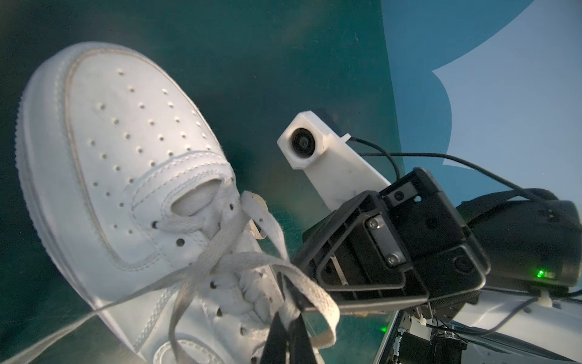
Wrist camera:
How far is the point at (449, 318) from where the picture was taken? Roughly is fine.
about 13 centimetres
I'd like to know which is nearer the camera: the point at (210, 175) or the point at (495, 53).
the point at (210, 175)
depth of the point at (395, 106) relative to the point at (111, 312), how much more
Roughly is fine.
about 41 centimetres
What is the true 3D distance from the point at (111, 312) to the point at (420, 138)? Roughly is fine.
about 64 centimetres
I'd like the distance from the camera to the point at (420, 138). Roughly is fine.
about 53 centimetres
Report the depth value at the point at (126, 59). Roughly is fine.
about 10 centimetres
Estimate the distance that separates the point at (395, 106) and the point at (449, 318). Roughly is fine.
about 50 centimetres
